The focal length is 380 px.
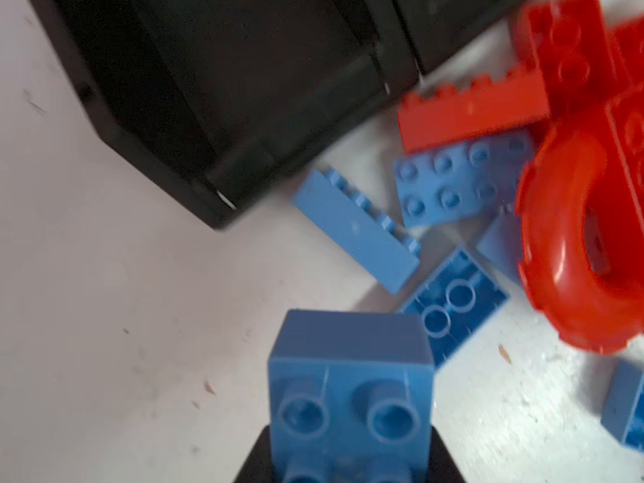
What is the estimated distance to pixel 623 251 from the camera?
0.499ft

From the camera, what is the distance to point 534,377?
18.7 centimetres

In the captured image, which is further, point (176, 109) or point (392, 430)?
point (176, 109)

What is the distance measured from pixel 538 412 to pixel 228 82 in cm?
23.3

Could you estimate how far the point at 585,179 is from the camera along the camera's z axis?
0.462ft

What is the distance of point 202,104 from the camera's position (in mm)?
225

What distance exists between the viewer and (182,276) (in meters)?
0.23

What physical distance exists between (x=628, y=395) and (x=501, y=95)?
13.4 cm

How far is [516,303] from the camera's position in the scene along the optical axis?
0.616 feet

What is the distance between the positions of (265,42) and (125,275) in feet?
0.50

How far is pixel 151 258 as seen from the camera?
236 millimetres

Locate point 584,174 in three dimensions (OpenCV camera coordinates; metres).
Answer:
(0.100, -0.024, 0.141)

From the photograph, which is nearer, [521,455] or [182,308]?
[521,455]

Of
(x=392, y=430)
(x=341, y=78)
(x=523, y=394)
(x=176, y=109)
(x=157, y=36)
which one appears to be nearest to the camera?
(x=392, y=430)

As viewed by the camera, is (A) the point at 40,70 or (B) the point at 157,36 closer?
(B) the point at 157,36

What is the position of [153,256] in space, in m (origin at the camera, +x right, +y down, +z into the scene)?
(-0.100, 0.008, 0.236)

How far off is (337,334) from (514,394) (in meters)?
0.15

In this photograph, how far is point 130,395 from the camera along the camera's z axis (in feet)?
0.79

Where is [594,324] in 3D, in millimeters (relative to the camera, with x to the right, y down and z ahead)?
(107, 30, 145)

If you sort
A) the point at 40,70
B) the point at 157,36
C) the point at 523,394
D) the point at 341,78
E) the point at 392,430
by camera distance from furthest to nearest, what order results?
the point at 40,70
the point at 157,36
the point at 523,394
the point at 341,78
the point at 392,430

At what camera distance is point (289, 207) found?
21.6cm

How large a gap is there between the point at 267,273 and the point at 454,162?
114 millimetres

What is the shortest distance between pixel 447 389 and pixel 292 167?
132 millimetres
